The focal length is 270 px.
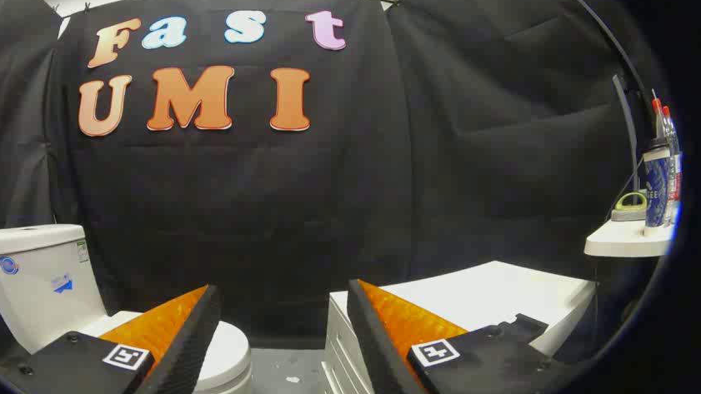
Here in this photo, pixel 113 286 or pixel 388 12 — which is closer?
pixel 113 286

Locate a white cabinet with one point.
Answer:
(493, 296)

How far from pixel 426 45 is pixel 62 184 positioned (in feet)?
7.028

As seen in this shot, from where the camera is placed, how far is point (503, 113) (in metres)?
0.887

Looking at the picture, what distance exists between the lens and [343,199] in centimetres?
129.1

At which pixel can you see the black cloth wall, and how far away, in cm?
[243,218], 117.4 cm

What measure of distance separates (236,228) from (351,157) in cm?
67.1

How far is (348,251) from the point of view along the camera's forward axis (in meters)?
1.334

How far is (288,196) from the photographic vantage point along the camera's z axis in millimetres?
1218

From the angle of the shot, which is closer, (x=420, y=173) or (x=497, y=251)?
(x=497, y=251)

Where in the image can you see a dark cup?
[656,189]

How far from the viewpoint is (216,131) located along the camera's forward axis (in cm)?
107.2

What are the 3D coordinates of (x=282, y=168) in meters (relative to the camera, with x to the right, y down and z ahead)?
(-0.310, -0.148, 1.192)

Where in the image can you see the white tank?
(36, 276)

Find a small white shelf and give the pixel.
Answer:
[628,243]

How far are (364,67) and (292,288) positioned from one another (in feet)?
4.475

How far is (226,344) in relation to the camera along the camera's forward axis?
0.553 meters

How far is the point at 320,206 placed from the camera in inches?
49.84

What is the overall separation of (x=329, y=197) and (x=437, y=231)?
56.1 cm

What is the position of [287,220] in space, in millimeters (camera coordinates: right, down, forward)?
(-292, 128, 1232)

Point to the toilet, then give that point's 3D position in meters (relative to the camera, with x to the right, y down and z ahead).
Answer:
(223,368), at (-0.246, 0.466, 0.437)

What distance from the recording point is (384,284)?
140.0 cm

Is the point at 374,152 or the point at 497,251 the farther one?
the point at 374,152
